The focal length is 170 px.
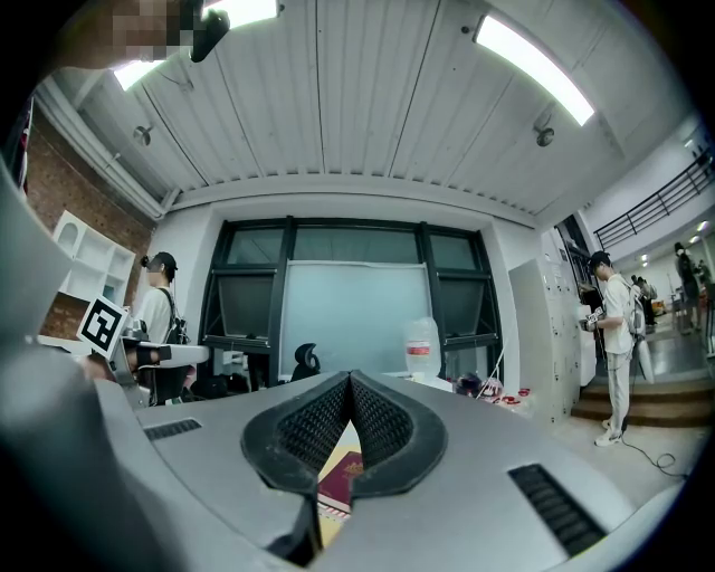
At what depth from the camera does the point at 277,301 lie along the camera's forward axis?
1.622 meters

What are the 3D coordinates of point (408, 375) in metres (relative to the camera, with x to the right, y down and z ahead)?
(0.553, 0.887, 1.566)

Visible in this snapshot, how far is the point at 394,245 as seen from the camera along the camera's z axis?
2097 mm

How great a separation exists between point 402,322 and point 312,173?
75.22 inches

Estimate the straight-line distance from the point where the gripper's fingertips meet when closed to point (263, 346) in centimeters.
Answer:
170.6

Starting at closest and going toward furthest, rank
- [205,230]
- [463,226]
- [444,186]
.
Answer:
[205,230] < [444,186] < [463,226]

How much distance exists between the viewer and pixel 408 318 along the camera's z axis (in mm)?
1770

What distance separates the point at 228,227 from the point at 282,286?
122.1 centimetres

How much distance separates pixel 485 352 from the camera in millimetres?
1855

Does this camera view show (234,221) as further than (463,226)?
No

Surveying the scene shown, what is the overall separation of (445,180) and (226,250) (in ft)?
9.350

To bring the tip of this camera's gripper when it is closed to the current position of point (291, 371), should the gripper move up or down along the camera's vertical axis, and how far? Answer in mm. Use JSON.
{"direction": "down", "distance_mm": 772}

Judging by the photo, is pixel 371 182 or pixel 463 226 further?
pixel 463 226

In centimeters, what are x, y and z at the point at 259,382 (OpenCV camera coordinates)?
(-102.6, 102.9, 157.6)

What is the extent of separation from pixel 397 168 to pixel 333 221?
3.141 ft

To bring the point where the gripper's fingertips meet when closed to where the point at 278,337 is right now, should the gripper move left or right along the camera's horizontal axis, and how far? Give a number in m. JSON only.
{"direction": "left", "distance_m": 0.721}

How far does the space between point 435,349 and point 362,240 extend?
58.33 inches

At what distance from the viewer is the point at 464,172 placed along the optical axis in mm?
1518

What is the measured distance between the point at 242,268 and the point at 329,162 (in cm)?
146.4

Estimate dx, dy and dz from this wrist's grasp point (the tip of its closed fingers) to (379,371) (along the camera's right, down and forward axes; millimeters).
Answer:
(265, 787, 1498)

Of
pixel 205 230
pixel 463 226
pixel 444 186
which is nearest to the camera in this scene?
pixel 205 230

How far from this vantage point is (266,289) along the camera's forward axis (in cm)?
174.1

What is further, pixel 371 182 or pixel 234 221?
pixel 234 221

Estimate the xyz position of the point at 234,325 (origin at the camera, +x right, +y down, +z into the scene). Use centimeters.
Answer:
(-141.3, 43.9, 173.9)

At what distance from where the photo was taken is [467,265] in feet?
6.984

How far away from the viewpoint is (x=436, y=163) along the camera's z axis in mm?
1469

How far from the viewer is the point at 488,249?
193.5 cm
